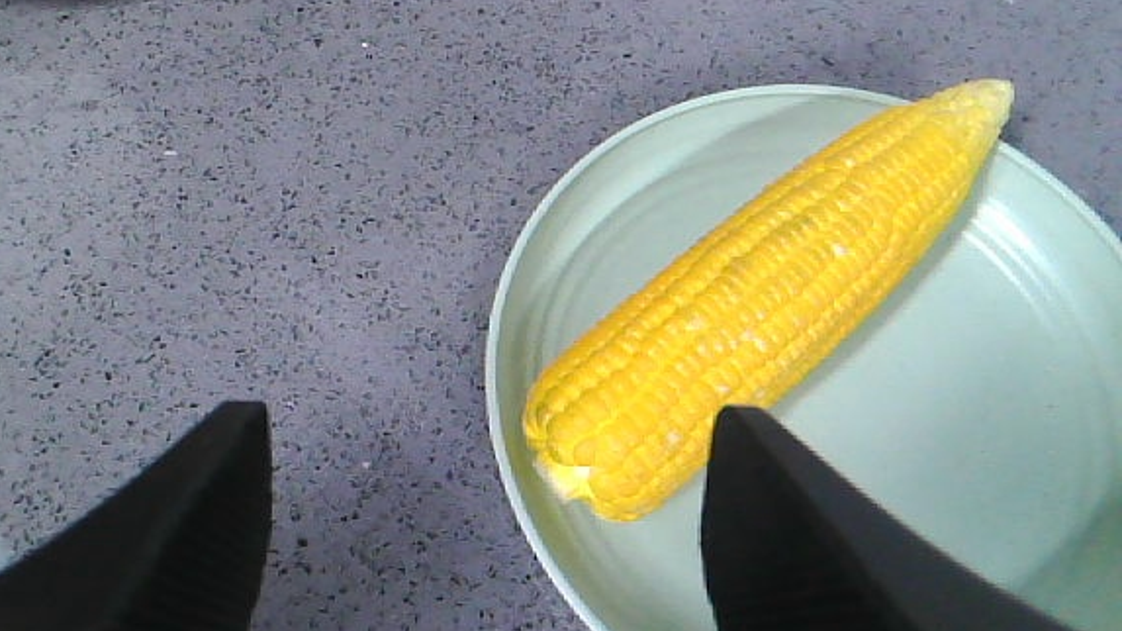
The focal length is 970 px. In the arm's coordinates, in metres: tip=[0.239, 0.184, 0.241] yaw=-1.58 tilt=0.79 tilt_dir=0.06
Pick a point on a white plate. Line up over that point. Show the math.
White plate: at (968, 408)
Where the gripper would land: (526, 581)
Gap right in the picture ~ 0.131 m
Gap up in the picture ~ 0.049 m
Picture right, in the arm's axes = (cos(yaw), sin(yaw)) = (cos(-1.58), sin(-1.58)) = (-0.009, -1.000)
Picture up, in the arm's axes = (-sin(yaw), cos(yaw)) = (1.000, -0.009)
Move = gap right * picture right + gap up * picture up = 0.131 * (-0.009, -1.000) + 0.049 * (1.000, -0.009) = (0.048, -0.131) m
Goal = tip + move = (0.239, 0.184) + (0.048, -0.131) = (0.287, 0.053) m
Length of the move = sqrt(0.048**2 + (-0.131)**2) = 0.140 m
Lined up to begin with (within 0.02 m)? 0.140 >= 0.02, so no
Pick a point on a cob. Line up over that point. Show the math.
Cob: at (745, 312)
Where the gripper would land: (526, 581)
Gap right in the picture ~ 0.059 m
Gap up in the picture ~ 0.064 m
Picture right, in the arm's axes = (cos(yaw), sin(yaw)) = (cos(-1.58), sin(-1.58)) = (-0.009, -1.000)
Picture up, in the arm's axes = (-sin(yaw), cos(yaw)) = (1.000, -0.009)
Move = gap right * picture right + gap up * picture up = 0.059 * (-0.009, -1.000) + 0.064 * (1.000, -0.009) = (0.063, -0.060) m
Goal = tip + move = (0.239, 0.184) + (0.063, -0.060) = (0.302, 0.124) m
Length of the move = sqrt(0.063**2 + (-0.060)**2) = 0.087 m
Lined up to begin with (within 0.02 m)? 0.087 >= 0.02, so no
